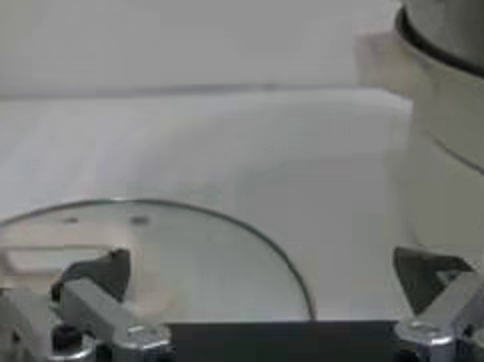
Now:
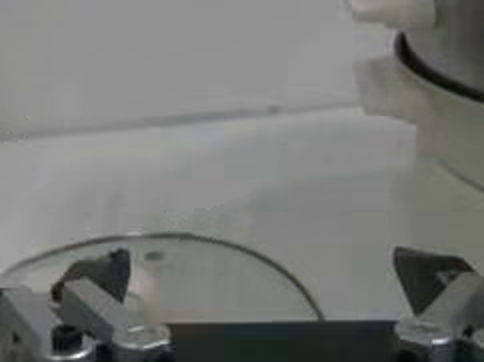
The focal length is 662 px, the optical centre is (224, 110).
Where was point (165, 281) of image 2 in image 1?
[150, 246]
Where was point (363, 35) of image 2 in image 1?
[365, 9]
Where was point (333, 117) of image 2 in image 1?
[329, 96]
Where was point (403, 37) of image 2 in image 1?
[404, 12]
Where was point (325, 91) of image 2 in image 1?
[322, 70]
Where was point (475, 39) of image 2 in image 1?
[478, 12]
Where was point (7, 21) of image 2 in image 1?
out of view
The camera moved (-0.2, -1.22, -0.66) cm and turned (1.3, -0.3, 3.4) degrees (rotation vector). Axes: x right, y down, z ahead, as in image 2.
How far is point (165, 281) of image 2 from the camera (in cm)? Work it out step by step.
Match in image 1: (150, 246)
Lens distortion: small
Without the rotation = (150, 246) rotated by (-1.3, 0.3, -3.4) degrees = (162, 266)
Disparity in y = 266 - 281 = -15 px
Pixels from centre = 266 - 110 = 156 px
Depth = (focal length * move down - pixels from centre * move ahead) / disparity = (662 * (-1.22) - 156 * (-0.66)) / (-15) = (-807.64 - (-102.96)) / (-15) = -704.68 / (-15) = 47.0 cm
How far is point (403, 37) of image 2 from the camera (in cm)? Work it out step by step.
Match in image 1: (404, 12)
Lens distortion: small
Without the rotation = (404, 12) rotated by (-1.3, 0.3, -3.4) degrees = (401, 17)
Disparity in y = 17 - 37 = -20 px
Pixels from centre = 17 - 110 = -93 px
Depth = (focal length * move down - pixels from centre * move ahead) / disparity = (662 * (-1.22) - (-93) * (-0.66)) / (-20) = (-807.64 - 61.38) / (-20) = -869.02 / (-20) = 43.5 cm
